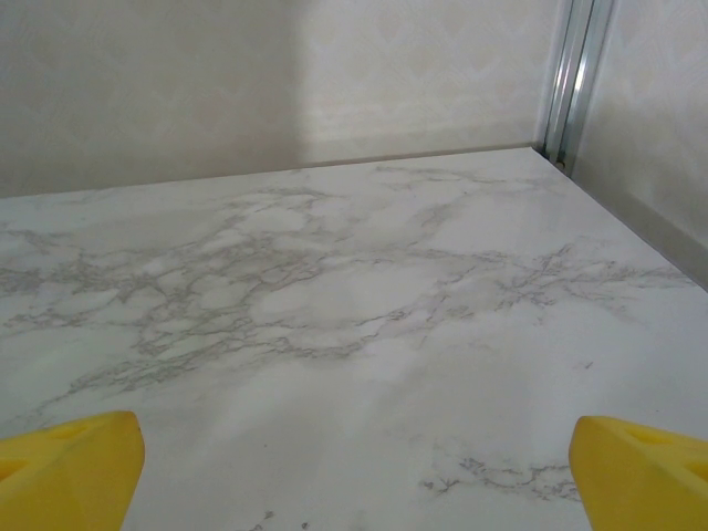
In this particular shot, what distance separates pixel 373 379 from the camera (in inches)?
8.94

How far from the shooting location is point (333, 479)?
0.607 ft

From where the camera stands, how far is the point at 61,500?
70 mm

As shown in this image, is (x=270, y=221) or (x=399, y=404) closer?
(x=399, y=404)

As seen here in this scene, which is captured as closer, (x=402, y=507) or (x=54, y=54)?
(x=402, y=507)

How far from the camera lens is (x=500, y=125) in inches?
19.31

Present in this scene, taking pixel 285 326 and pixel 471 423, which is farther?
pixel 285 326

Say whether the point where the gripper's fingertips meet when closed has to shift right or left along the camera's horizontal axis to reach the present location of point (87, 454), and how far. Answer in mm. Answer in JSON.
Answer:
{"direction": "left", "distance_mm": 48}

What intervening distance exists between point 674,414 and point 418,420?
0.12 metres

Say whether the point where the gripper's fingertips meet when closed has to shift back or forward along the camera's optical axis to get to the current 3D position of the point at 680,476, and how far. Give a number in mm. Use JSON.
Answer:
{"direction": "back", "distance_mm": 28}

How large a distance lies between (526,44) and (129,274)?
0.43 metres

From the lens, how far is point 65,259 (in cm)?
33.5

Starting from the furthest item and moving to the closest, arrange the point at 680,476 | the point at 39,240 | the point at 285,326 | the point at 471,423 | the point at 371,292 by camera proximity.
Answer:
the point at 39,240, the point at 371,292, the point at 285,326, the point at 471,423, the point at 680,476

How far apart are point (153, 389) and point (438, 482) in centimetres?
15.1

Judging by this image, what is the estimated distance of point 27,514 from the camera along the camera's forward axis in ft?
0.21

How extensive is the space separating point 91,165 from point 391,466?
0.45 meters

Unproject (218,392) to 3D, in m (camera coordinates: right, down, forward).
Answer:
(-0.070, 0.064, 0.226)

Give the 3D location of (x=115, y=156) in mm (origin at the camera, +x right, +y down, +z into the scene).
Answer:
(-254, -120, 461)

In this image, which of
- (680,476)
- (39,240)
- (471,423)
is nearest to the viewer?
(680,476)

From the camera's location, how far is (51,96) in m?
0.42

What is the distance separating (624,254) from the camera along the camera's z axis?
0.995 feet

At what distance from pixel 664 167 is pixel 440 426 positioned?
1.050 feet

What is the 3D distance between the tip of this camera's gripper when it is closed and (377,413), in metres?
0.12

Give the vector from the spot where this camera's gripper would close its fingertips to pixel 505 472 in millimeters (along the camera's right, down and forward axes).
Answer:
(64, 50, 90)

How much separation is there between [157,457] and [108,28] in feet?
1.26

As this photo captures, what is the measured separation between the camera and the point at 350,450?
195mm

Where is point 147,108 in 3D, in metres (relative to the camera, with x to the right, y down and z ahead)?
(-0.208, -0.162, 0.436)
